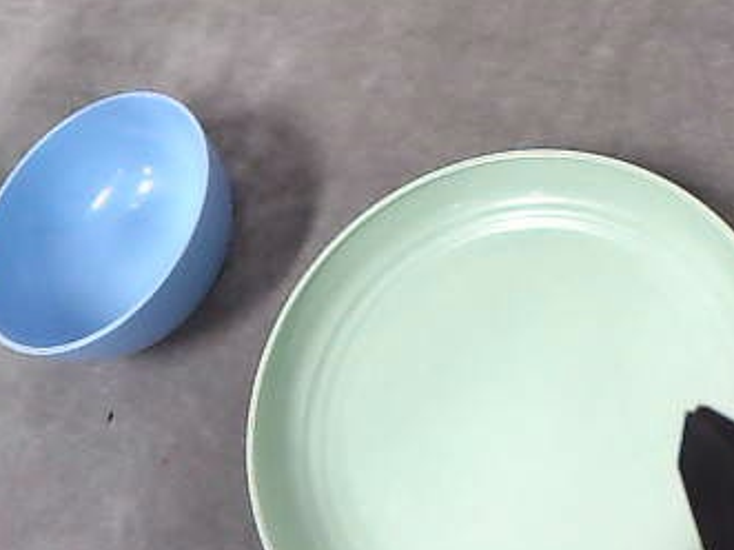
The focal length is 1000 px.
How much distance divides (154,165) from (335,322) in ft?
0.496

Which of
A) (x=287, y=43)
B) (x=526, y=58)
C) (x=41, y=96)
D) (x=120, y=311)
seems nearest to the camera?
(x=526, y=58)

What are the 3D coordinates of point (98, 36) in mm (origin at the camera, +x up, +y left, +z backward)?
(148, 167, -606)

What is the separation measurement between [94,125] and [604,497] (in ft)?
0.994

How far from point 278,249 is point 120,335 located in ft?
0.275

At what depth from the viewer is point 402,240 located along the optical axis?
16.40 inches

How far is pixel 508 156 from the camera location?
0.399m

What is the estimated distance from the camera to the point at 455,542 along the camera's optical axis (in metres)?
0.368

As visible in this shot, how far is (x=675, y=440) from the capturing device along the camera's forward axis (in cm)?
35.2

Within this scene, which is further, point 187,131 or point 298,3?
point 298,3

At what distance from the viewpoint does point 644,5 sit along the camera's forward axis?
432mm

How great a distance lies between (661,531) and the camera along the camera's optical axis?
34.2 cm

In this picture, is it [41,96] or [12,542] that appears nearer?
[12,542]

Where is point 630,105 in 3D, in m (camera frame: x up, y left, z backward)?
(0.070, -0.109, -0.416)

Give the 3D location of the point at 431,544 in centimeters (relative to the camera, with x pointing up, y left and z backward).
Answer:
(-9.7, -2.3, -37.2)

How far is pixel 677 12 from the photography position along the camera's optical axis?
0.424m

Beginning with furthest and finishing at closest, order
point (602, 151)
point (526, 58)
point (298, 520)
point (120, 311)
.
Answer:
point (120, 311) > point (526, 58) > point (602, 151) > point (298, 520)

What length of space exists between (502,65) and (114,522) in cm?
26.7

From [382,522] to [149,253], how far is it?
0.193 metres

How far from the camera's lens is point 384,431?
1.295ft

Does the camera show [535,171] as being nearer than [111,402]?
Yes

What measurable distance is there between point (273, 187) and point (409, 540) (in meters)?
0.188

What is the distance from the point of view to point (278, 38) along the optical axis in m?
0.531
